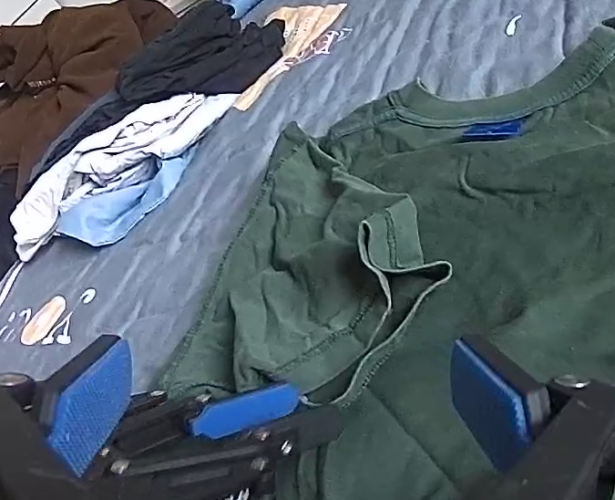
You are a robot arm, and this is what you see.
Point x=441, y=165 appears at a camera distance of 41 centimeters.
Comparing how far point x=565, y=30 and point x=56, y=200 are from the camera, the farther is point x=56, y=200.
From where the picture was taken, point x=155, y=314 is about 53 centimeters away.
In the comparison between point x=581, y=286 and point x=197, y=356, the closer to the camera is point x=581, y=286.
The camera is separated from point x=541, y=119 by 39 centimeters.
